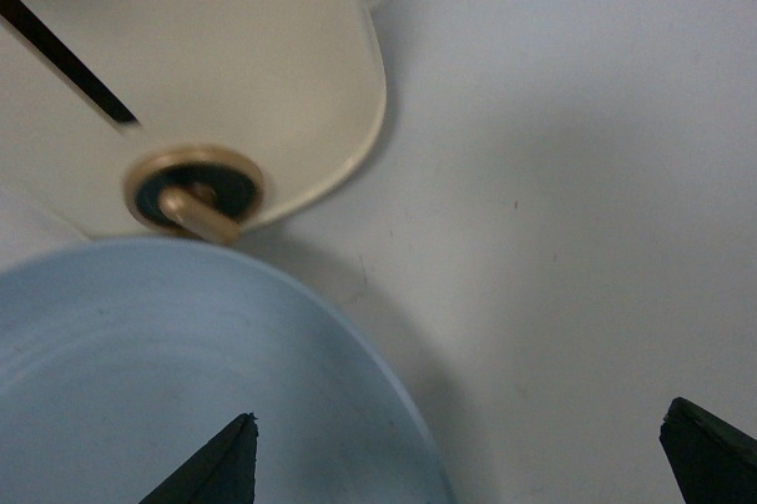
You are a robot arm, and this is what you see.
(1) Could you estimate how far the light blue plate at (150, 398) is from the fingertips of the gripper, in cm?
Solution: 11.8 centimetres
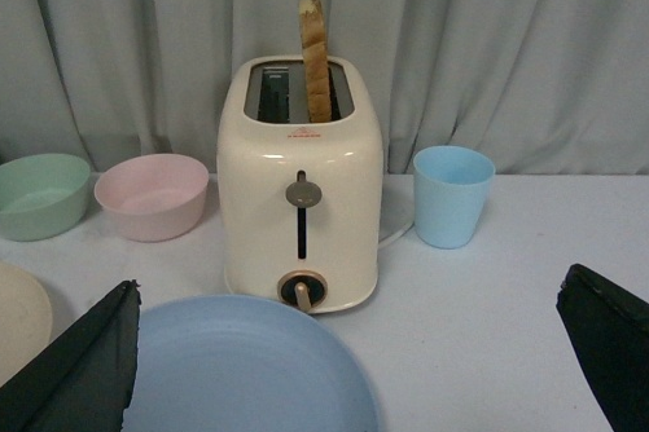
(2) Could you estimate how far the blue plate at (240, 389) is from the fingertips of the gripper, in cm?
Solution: 30.4 centimetres
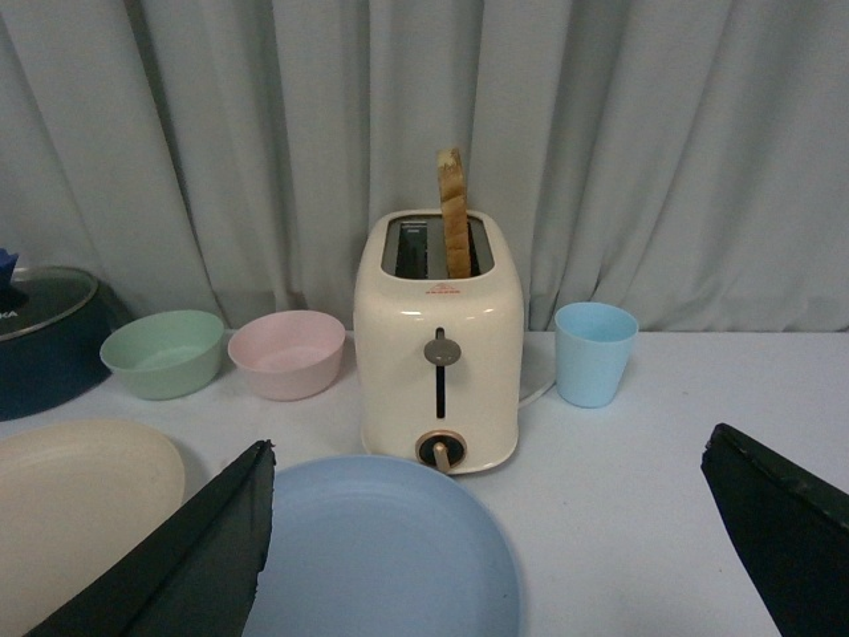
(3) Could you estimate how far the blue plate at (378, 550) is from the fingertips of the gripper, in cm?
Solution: 30.5 centimetres
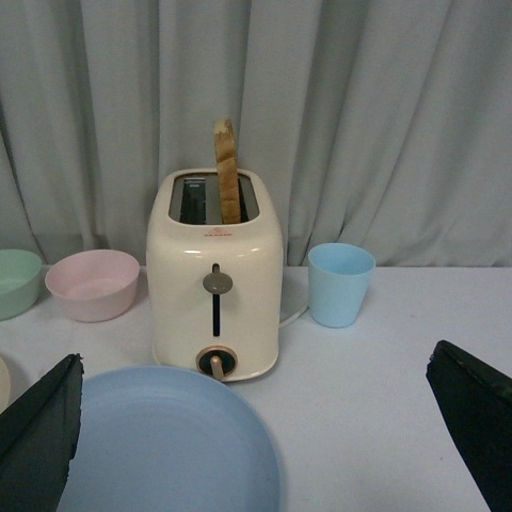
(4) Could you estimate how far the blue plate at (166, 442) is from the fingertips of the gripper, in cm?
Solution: 30.5 centimetres
